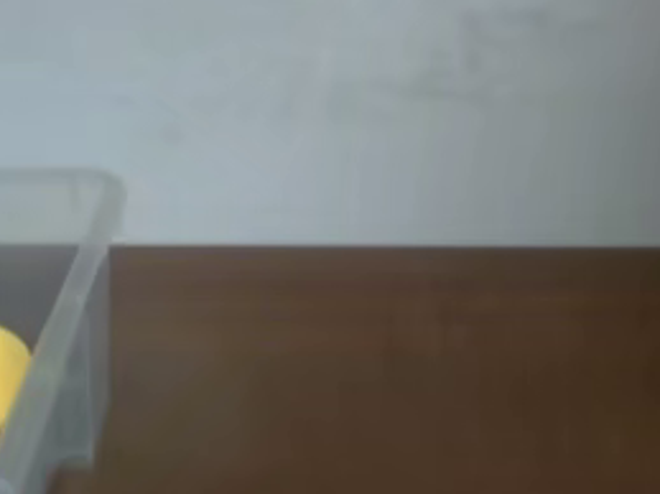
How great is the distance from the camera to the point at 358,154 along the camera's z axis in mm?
642

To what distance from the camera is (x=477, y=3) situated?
0.591 meters

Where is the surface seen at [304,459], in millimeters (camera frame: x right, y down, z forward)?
(-15, 113, 460)

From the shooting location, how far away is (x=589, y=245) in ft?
2.257

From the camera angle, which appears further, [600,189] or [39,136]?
[600,189]

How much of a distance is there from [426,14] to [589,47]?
0.408 feet

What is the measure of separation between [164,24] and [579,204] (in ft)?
1.161

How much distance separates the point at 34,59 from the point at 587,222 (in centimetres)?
45.0

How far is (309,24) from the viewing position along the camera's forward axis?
0.592m

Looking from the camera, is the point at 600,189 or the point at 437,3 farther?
the point at 600,189

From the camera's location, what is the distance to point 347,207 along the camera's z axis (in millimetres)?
663

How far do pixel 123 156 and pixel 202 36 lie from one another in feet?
0.377

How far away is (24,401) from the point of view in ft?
0.917

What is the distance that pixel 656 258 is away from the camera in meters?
0.677

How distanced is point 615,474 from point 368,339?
17.3 centimetres

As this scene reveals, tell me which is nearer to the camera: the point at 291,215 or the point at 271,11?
the point at 271,11

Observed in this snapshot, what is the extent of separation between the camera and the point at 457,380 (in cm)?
52.7

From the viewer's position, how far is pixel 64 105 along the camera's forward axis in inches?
24.10

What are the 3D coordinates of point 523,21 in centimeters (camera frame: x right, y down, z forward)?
(14.1, -16.5, 59.8)

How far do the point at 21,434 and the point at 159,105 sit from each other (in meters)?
0.389

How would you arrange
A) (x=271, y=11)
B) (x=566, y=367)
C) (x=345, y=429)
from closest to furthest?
(x=345, y=429), (x=566, y=367), (x=271, y=11)

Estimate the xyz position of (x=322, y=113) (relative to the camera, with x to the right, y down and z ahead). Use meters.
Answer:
(-0.006, -0.103, 0.625)

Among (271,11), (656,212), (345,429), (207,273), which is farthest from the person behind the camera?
(656,212)
